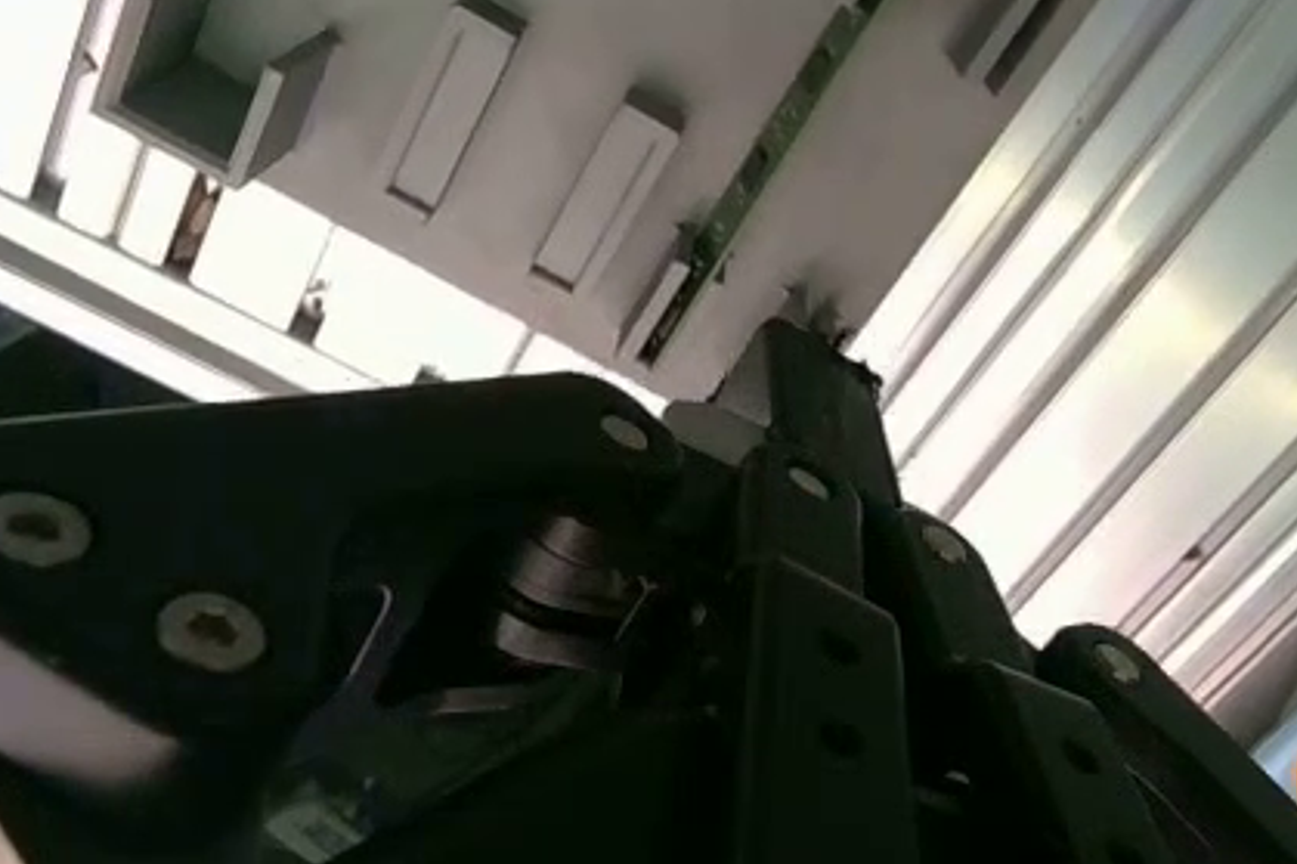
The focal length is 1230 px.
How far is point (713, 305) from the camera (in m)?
0.349
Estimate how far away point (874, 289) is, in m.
0.346
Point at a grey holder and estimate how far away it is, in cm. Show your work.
Position in the image: (221, 122)
Endpoints: (120, 20), (304, 121)
Span in pixels = sqrt((304 - 120)^2 + (121 - 20)^2) = 210 px
Real span: about 4.8 cm
Depth = focal length * real span / span in pixels = 1230 * 4.8 / 210 = 28.1 cm
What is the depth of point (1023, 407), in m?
0.372
